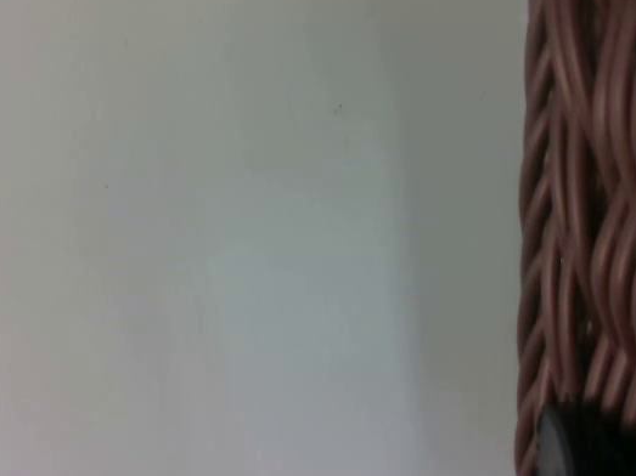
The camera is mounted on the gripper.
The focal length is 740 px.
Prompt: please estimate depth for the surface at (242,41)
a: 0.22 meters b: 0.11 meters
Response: a

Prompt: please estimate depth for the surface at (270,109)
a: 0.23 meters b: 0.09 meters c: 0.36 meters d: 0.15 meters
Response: a

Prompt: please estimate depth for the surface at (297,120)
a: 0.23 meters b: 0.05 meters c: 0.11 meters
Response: a

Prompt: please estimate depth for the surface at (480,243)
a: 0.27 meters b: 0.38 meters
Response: a

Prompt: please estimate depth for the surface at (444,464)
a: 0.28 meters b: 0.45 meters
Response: a

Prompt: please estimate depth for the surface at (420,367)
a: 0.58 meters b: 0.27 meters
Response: b

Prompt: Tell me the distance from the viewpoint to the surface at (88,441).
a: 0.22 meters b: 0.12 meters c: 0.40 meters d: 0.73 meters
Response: a

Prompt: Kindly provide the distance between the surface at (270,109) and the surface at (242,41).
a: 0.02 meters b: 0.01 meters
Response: a

